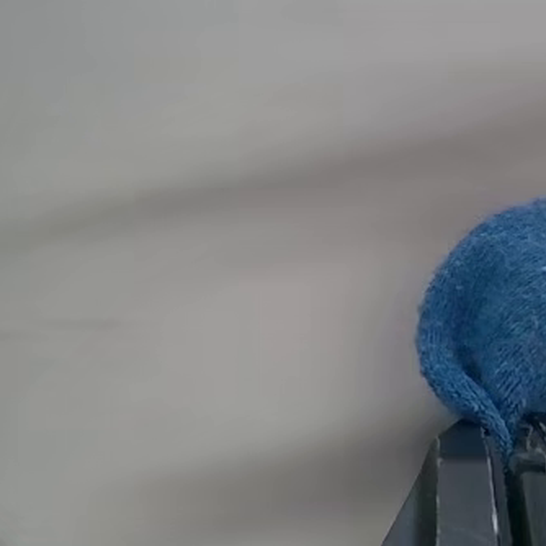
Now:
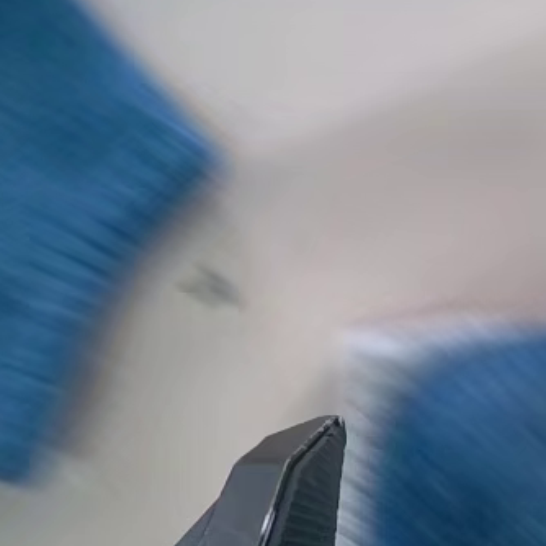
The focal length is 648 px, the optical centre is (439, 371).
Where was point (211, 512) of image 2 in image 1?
on the gripper
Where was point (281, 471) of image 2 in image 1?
on the gripper
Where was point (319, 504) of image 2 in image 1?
on the gripper
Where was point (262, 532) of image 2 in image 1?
on the gripper
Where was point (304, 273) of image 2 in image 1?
out of view
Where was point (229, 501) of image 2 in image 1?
on the gripper
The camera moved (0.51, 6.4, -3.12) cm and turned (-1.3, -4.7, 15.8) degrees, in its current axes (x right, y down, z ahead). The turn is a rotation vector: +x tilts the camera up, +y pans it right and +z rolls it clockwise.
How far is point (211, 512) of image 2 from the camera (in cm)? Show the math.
Same point in image 1: it moves with the camera, so can't triangulate
Depth by eye ≈ 7.2 cm
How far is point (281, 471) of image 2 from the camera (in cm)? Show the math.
Same point in image 1: it moves with the camera, so can't triangulate
Depth by eye ≈ 7.5 cm
